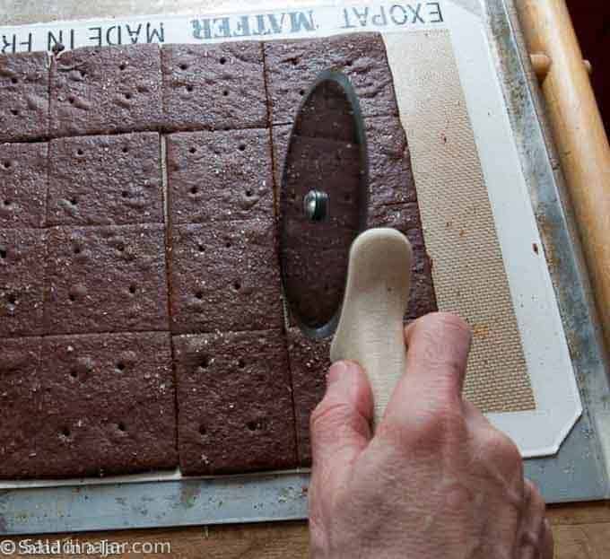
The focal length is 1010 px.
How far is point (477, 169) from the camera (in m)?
0.587
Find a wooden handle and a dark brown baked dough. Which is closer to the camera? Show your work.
Wooden handle: at (375, 310), depth ≈ 37.9 cm
Dark brown baked dough: at (234, 402), depth ≈ 49.9 cm
Comparison: 37.9 < 49.9
Closer: wooden handle
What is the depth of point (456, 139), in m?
0.596
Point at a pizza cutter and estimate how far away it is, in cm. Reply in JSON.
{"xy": [338, 240], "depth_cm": 44.2}
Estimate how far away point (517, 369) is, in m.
0.530
